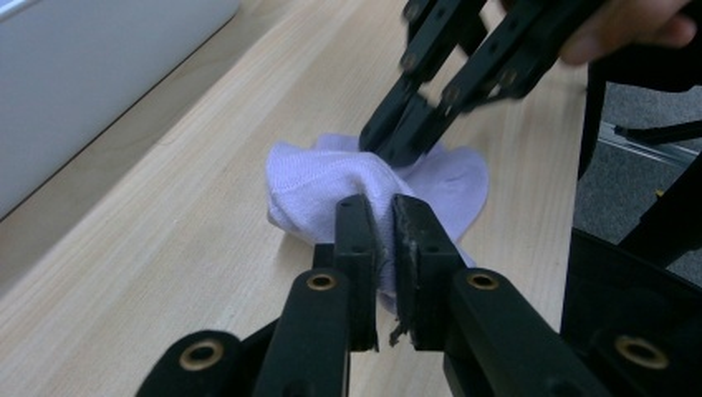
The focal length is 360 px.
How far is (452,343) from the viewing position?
6.9 cm

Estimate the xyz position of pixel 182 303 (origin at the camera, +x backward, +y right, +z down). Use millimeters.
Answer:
(-160, -75, 47)

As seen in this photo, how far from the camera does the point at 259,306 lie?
163 millimetres

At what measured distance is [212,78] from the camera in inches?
9.33

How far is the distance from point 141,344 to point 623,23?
22.4 centimetres

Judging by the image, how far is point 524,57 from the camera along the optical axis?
138 millimetres

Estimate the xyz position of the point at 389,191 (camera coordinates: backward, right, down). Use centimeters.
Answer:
(-10.1, 1.1, -0.2)

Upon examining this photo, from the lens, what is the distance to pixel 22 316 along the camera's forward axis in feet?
0.49

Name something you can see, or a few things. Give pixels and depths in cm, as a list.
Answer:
- sock (315, 186): 9.8 cm

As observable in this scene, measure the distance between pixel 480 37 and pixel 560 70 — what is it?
0.460ft

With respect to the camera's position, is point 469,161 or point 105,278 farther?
point 469,161

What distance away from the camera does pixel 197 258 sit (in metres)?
0.17

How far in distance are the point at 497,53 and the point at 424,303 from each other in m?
0.11

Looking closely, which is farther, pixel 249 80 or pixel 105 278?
pixel 249 80

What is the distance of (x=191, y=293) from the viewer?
0.16m

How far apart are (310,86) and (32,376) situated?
20.3 centimetres

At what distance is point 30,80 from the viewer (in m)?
0.15

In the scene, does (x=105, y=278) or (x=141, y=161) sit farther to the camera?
(x=141, y=161)
